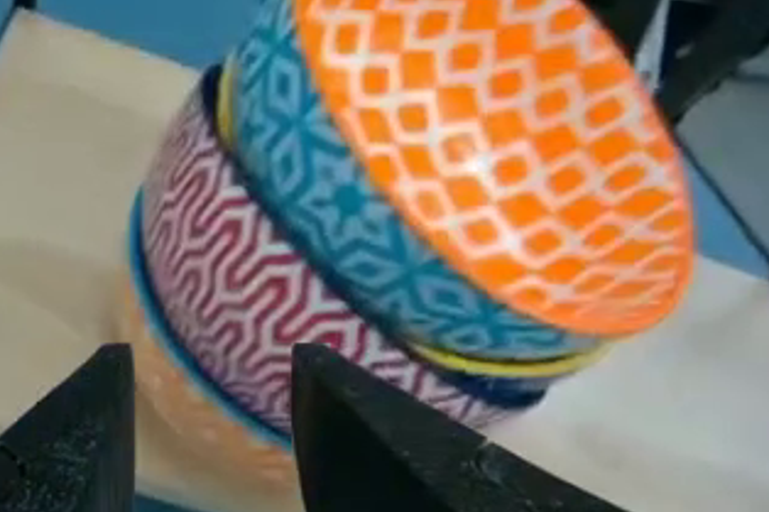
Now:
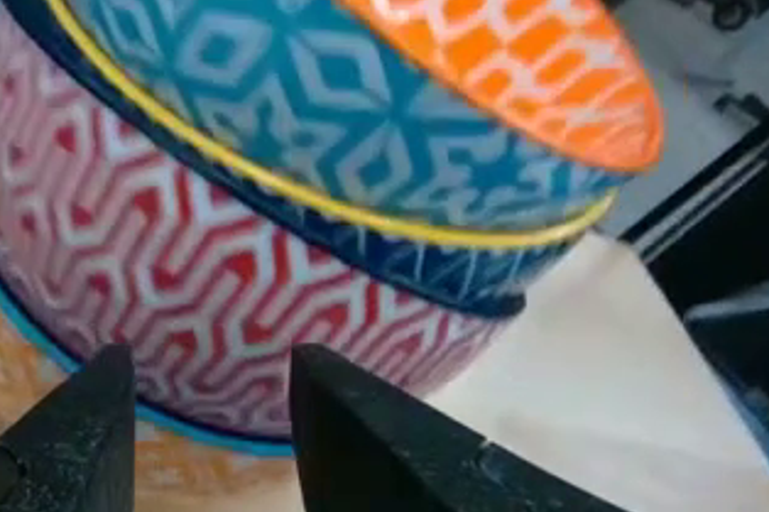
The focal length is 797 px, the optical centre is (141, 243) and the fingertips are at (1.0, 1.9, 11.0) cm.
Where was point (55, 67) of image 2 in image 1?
[235, 177]
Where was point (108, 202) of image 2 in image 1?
[253, 277]
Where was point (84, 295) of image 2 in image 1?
[222, 331]
